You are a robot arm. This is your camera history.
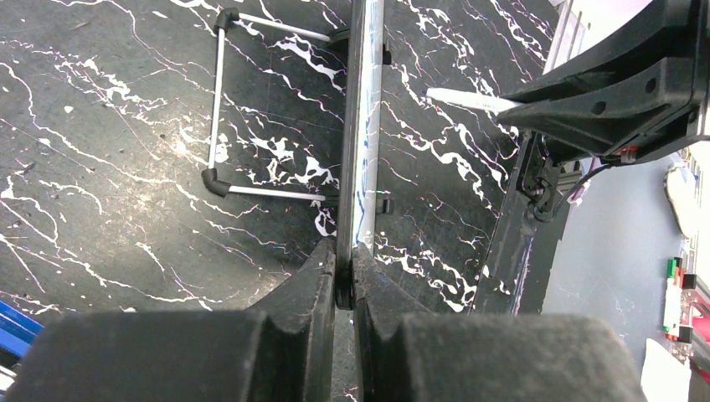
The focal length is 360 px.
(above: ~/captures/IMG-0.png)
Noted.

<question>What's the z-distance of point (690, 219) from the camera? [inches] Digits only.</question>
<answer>29.4</answer>
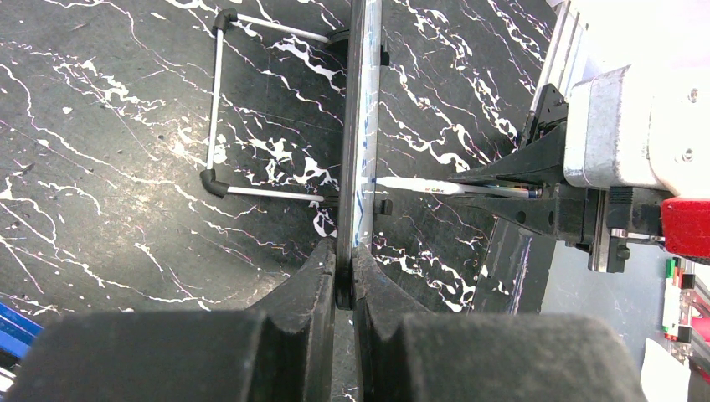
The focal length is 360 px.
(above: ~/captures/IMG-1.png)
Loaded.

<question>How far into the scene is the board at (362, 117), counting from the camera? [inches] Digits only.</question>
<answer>5.4</answer>
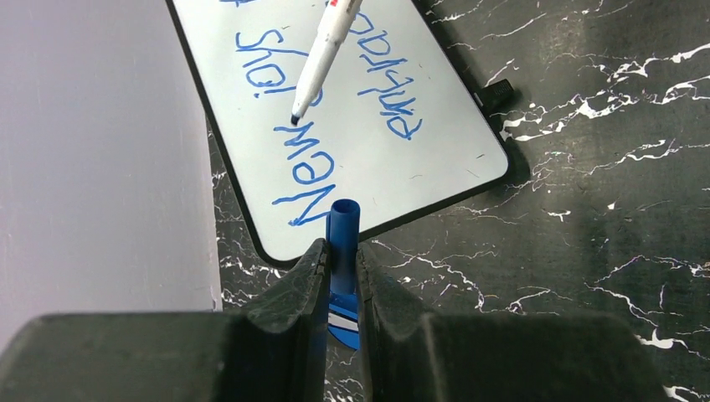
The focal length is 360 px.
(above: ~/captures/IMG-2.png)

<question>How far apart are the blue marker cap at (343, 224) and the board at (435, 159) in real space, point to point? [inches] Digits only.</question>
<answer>6.5</answer>
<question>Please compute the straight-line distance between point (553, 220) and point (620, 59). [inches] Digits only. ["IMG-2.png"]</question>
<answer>4.9</answer>
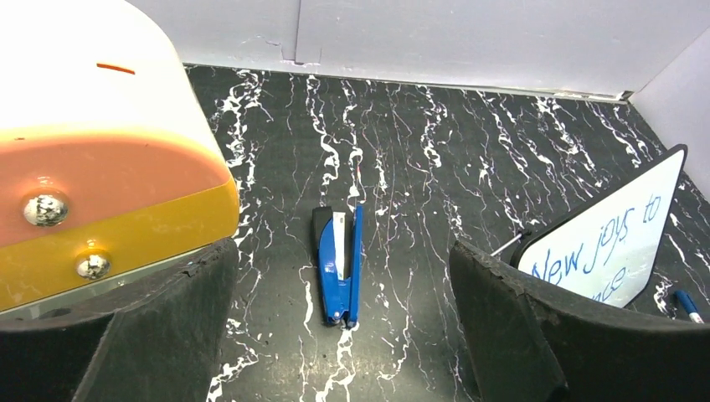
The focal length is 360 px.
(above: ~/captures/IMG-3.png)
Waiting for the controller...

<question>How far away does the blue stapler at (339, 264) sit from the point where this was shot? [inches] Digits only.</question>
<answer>16.6</answer>
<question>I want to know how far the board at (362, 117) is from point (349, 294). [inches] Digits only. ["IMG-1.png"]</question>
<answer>2.6</answer>
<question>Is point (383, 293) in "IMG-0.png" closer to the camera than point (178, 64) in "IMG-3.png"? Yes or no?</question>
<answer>Yes.</answer>
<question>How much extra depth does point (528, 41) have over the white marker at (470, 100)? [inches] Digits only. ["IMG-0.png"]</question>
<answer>10.7</answer>
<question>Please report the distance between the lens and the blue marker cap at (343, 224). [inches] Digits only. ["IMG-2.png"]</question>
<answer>5.1</answer>
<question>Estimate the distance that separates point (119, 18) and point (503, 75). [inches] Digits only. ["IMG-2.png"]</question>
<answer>24.9</answer>
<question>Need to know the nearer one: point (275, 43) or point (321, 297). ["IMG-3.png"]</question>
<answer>point (321, 297)</answer>
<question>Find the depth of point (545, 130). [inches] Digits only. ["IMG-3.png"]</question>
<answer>27.0</answer>
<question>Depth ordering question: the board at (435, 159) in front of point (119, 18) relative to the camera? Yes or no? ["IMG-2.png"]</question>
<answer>Yes.</answer>
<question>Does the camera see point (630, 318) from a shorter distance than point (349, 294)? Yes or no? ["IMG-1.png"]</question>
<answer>No.</answer>
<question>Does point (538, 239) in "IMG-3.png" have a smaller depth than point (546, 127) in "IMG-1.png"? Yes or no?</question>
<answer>Yes.</answer>
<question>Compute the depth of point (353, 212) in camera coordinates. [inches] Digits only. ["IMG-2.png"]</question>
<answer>5.1</answer>
